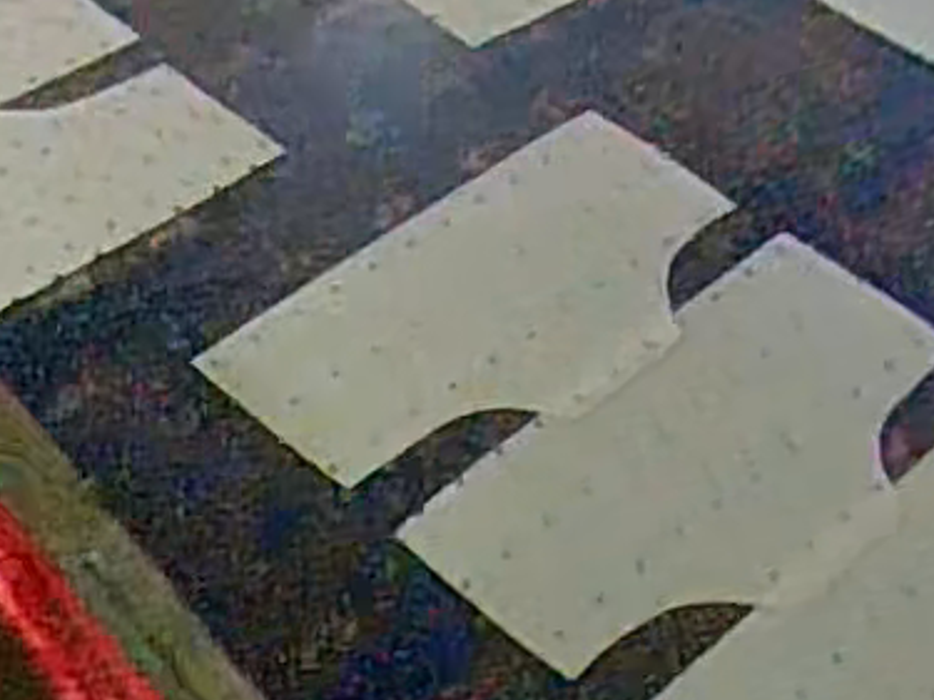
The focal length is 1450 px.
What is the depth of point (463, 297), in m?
0.80
